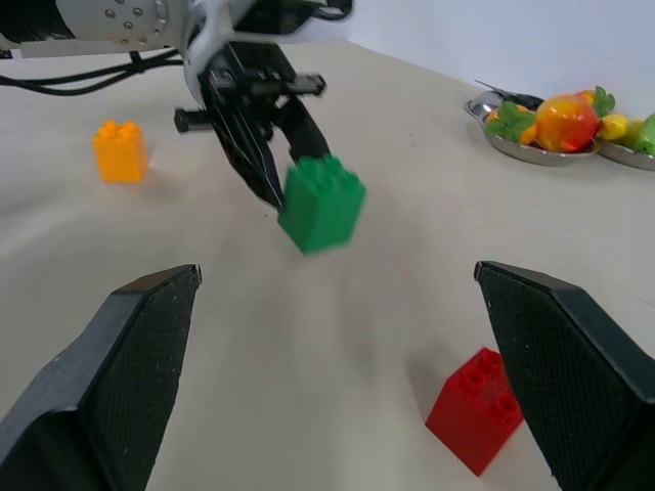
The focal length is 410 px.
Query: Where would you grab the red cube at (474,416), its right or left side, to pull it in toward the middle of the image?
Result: left
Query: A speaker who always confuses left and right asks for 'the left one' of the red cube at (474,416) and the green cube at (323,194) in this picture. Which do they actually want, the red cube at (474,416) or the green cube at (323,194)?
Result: the red cube
